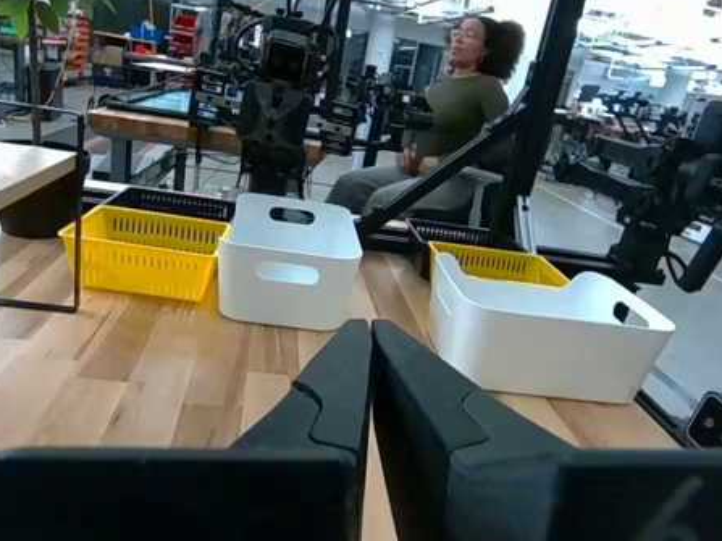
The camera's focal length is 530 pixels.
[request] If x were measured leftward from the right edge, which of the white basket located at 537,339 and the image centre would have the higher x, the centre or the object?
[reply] the centre
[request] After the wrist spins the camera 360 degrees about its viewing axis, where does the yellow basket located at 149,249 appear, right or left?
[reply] left
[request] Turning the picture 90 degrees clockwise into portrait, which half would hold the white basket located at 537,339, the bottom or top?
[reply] bottom
